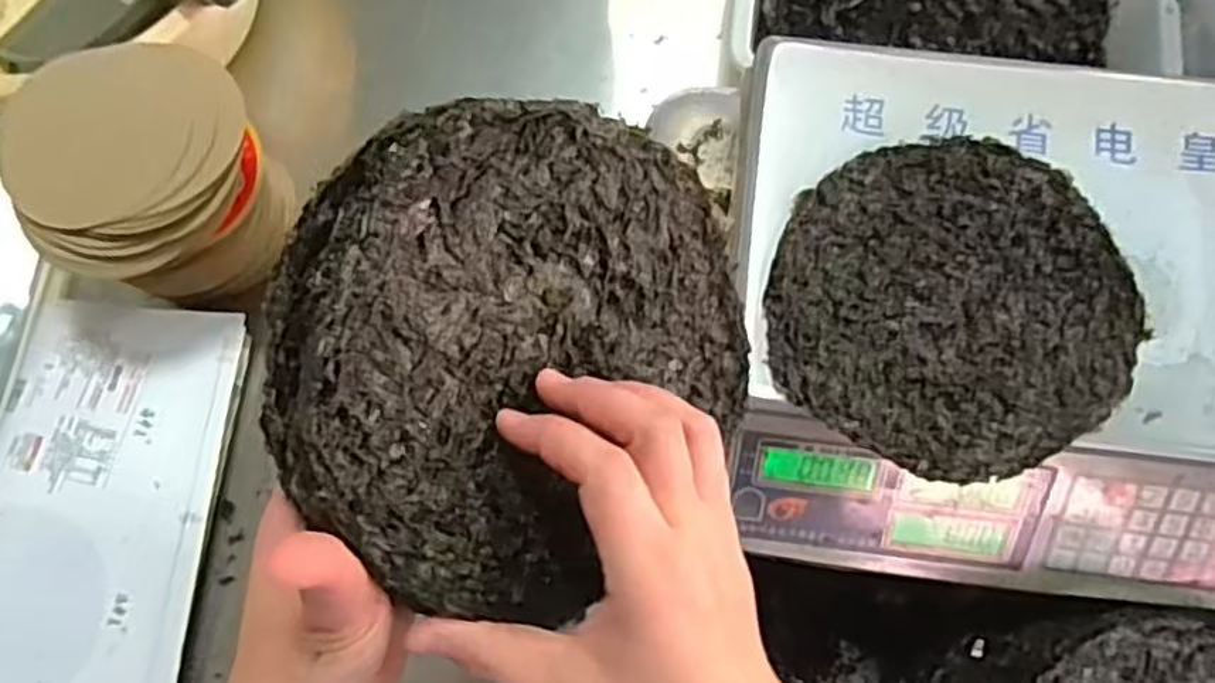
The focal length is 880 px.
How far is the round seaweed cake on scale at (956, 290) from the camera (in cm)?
48.0
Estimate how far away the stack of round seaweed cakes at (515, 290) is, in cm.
33.5
